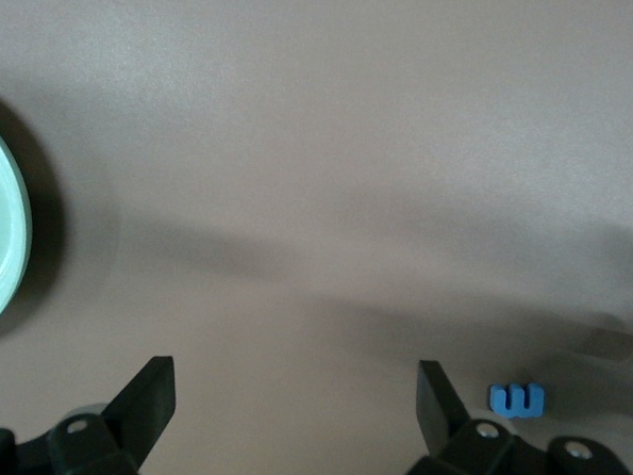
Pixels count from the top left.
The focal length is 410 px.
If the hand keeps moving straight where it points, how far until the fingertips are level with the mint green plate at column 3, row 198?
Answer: Approx. 11.5 centimetres.
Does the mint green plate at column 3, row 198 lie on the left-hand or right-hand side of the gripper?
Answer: Left, that's it.
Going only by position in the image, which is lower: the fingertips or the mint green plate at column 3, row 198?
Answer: In the image, the fingertips appear lower than the mint green plate at column 3, row 198.
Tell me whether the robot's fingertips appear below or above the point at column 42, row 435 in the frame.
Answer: In the frame, the robot's fingertips are above the point at column 42, row 435.
